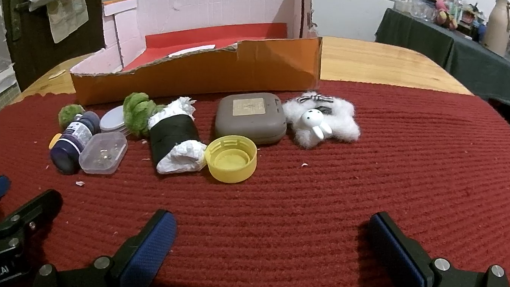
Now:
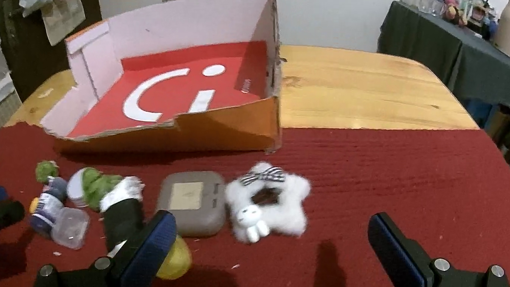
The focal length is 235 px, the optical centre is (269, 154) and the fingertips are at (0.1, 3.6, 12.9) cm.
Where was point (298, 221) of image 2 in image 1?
[353, 126]
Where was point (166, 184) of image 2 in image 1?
[222, 102]
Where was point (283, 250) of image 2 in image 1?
[342, 153]
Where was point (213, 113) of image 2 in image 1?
[270, 43]
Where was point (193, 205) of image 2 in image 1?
[257, 111]
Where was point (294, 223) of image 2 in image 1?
[351, 127]
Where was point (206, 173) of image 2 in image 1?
[263, 94]
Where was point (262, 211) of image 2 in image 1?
[323, 115]
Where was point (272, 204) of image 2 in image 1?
[328, 115]
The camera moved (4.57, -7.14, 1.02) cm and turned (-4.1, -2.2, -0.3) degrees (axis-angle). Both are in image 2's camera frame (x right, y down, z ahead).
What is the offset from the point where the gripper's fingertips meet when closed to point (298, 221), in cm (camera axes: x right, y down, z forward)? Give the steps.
Same point in image 1: (353, 126)
Lens distortion: small
With the camera's turn undone = (353, 126) rotated by (4.1, 2.2, 0.3) degrees = (365, 109)
Shift in y = 109 - 221 = -112 px
Pixels from centre = 109 - 154 = -45 px
Depth = (focal length * move down - pixels from centre * move ahead) / shift = (235 * (-7.14) - (-45) * 1.02) / (-112) = (-1677.9 - (-45.9)) / (-112) = -1632 / (-112) = 14.6 cm
Right of the camera = (x - centre x) * depth / focal length = (298 - 269) * 14.6 / 235 = 1.8 cm
Down from the camera = (y - centre y) * depth / focal length = (221 - 154) * 14.6 / 235 = 4.2 cm
From the fingertips = (right, down, depth) - fingertips = (1.8, 4.2, 14.6) - (0.1, 3.6, 12.9) = (1.7, 0.6, 1.7) cm
Would closing now pinch that exact spot? maybe
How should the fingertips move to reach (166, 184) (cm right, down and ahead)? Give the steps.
Same point in image 1: (222, 102)
Lens distortion: small
With the camera's turn undone = (222, 102) rotated by (4.1, 2.2, 0.3) degrees = (231, 84)
Shift in y = 84 - 184 = -100 px
Pixels from centre = 84 - 154 = -70 px
Depth = (focal length * move down - pixels from centre * move ahead) / shift = (235 * (-7.14) - (-70) * 1.02) / (-100) = (-1677.9 - (-71.4)) / (-100) = -1606.5 / (-100) = 16.1 cm
Right of the camera ≈ -7.7 cm
Down from the camera ≈ 2.2 cm
From the fingertips = (right, down, depth) - fingertips = (-7.7, 2.2, 16.1) - (0.1, 3.6, 12.9) = (-7.8, -1.4, 3.2) cm
Would closing now pinch that exact spot? no
